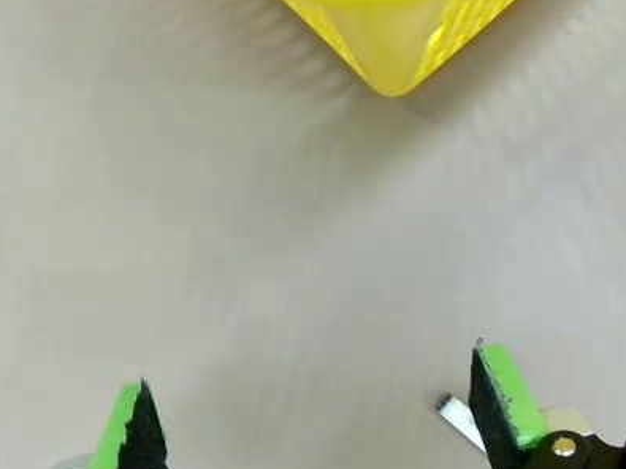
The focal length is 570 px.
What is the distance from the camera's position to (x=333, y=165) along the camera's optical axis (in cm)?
26.4

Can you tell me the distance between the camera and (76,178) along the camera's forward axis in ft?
0.928

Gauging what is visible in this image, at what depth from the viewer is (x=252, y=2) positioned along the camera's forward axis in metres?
0.275

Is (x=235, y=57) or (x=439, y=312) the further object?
(x=235, y=57)

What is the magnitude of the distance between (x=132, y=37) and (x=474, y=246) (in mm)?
205

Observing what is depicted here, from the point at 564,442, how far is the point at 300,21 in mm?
233

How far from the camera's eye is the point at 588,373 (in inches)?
9.54

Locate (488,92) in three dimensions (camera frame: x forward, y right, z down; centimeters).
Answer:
(25.6, 8.3, -6.5)

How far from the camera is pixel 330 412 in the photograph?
25.8 cm

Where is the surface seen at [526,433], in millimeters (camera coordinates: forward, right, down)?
(103, 42, 39)

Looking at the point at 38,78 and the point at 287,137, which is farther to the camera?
the point at 38,78

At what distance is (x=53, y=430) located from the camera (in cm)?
27.6

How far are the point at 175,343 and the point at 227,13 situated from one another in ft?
0.551

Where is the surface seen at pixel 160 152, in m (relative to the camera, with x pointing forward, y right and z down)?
(0.277, -0.076, -0.040)

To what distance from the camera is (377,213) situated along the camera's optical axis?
0.260 m

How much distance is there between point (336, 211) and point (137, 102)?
118 mm

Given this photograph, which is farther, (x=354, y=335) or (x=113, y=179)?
(x=113, y=179)

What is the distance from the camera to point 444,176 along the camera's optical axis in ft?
0.842

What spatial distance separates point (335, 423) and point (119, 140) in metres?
0.176

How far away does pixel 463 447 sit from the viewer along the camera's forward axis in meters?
0.248

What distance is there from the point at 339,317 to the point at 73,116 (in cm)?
17.5
